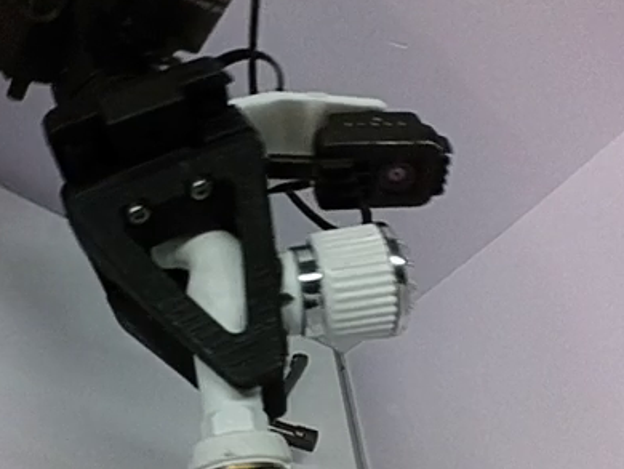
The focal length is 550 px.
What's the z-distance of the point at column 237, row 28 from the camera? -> about 61.5 cm
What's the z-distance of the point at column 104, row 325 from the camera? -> about 63.6 cm
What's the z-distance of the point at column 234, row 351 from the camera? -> about 14.7 cm
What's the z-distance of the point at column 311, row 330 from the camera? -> about 16.9 cm
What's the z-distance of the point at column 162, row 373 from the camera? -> about 65.4 cm
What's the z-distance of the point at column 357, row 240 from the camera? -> about 17.3 cm
